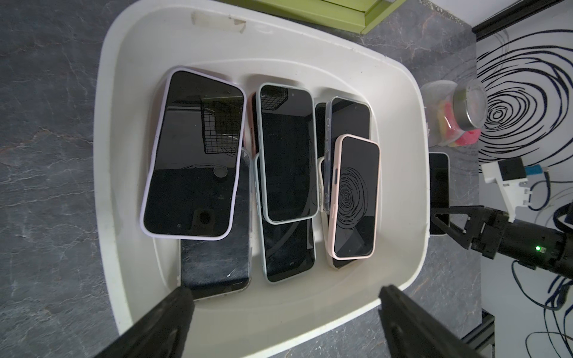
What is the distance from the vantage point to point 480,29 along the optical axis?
1.721ft

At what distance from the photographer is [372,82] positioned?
0.903 ft

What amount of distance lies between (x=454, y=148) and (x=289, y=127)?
451 millimetres

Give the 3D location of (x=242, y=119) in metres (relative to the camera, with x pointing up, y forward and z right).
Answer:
(0.060, 0.209, -0.044)

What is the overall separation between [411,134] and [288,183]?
200 mm

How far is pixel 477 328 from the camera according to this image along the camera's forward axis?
50.6 cm

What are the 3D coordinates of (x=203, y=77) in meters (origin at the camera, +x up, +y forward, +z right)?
(0.096, 0.199, -0.081)

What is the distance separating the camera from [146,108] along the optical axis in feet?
0.579

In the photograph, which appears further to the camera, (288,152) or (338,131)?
(338,131)

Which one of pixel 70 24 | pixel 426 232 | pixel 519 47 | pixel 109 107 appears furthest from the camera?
pixel 519 47

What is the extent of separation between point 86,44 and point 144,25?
93 millimetres

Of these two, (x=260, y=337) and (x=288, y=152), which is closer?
(x=260, y=337)

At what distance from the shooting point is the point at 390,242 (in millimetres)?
311

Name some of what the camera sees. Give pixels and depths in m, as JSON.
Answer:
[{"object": "off-white storage box", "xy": [105, 154], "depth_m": 0.126}]

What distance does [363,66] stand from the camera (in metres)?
0.246

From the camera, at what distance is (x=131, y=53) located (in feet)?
0.466

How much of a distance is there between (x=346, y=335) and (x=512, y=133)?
616mm

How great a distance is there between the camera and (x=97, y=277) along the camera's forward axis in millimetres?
184
